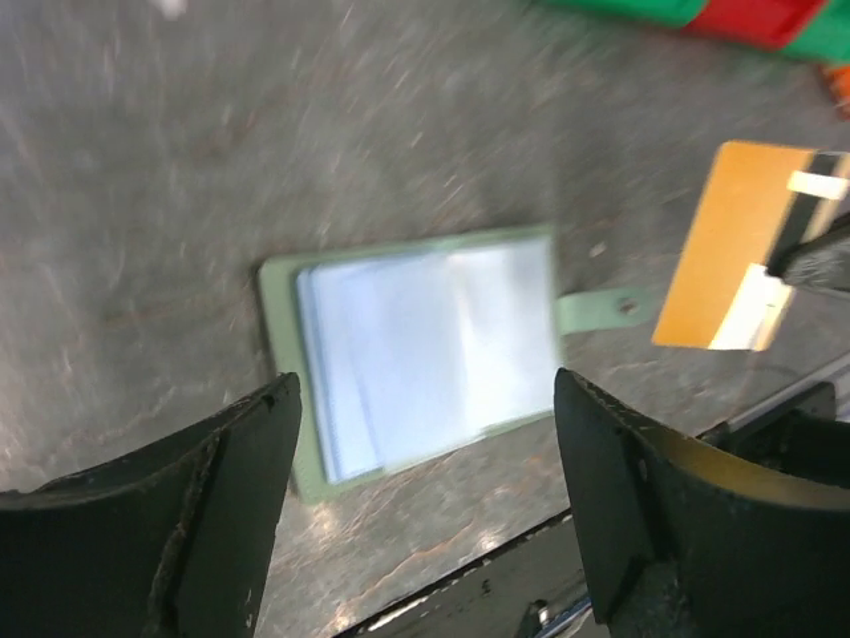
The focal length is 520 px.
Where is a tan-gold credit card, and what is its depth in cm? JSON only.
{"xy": [772, 198], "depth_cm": 19.7}
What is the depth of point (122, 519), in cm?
6.5
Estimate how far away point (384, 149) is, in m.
0.24
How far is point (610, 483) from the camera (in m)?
0.10
